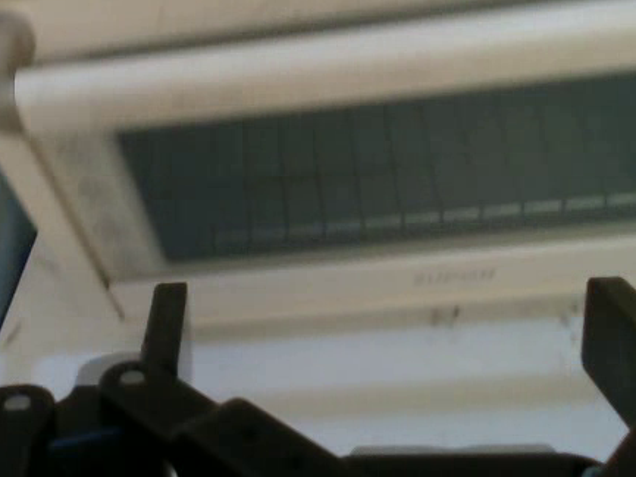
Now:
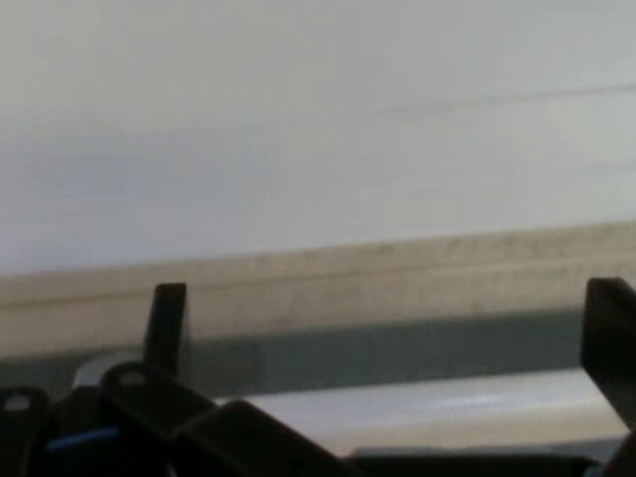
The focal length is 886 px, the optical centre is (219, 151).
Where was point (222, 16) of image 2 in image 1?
out of view
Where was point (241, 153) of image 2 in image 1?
out of view
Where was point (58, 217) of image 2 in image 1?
out of view
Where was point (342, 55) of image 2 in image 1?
out of view
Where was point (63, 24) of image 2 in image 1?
out of view
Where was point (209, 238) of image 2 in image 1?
out of view
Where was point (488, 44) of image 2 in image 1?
out of view
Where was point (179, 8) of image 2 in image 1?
out of view
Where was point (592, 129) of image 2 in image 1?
out of view
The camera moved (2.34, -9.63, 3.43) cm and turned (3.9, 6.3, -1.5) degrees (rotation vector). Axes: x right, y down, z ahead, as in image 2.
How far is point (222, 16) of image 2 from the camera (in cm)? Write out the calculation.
In image 1: out of view, so can't triangulate
Depth by eye ≈ 36.8 cm
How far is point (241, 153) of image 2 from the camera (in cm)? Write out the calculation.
In image 1: out of view, so can't triangulate
Depth by eye ≈ 31.8 cm
